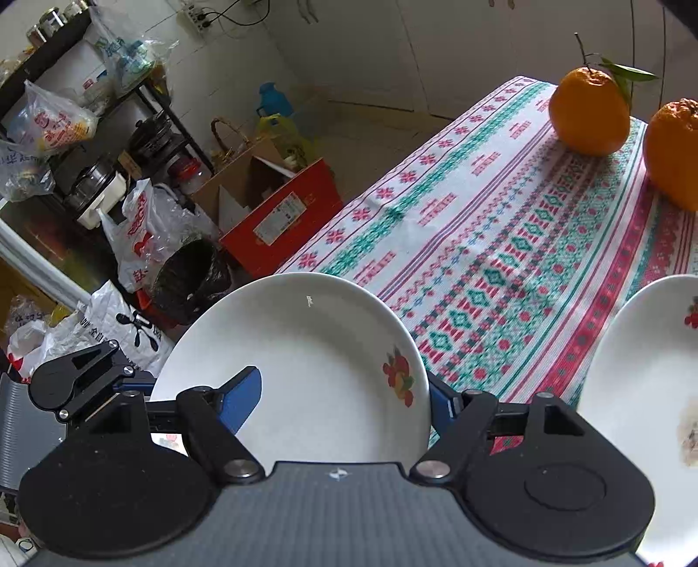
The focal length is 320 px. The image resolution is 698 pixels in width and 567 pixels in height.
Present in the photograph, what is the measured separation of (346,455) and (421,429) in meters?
0.044

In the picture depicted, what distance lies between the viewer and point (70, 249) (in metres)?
0.908

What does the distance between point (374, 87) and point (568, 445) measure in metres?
1.446

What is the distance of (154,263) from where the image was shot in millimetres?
966

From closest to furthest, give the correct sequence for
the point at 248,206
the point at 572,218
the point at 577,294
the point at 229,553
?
the point at 229,553 < the point at 577,294 < the point at 572,218 < the point at 248,206

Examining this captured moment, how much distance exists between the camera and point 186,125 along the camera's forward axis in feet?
4.130

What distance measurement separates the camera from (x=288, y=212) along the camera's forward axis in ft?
2.406

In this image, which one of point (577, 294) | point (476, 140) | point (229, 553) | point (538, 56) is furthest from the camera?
point (538, 56)

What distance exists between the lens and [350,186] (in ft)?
3.883

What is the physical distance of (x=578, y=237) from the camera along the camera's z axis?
17.5cm

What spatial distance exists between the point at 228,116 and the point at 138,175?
0.578 m

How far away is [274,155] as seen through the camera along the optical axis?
3.033 ft

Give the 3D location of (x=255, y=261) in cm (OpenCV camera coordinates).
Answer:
(-19.7, -9.2, 76.3)

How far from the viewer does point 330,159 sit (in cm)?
132.4

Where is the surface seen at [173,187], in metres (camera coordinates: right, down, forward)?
(-0.715, -0.488, 1.230)

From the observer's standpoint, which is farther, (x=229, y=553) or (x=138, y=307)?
(x=138, y=307)

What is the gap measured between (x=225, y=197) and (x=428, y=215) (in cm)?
75.9

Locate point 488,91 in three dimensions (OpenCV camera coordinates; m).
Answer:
(0.481, -0.662, 0.800)

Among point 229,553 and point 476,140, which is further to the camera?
point 476,140

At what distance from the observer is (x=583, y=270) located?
0.533 feet

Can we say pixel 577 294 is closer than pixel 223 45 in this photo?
Yes

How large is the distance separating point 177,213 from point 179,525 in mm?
1069

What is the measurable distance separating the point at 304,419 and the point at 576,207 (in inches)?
9.14
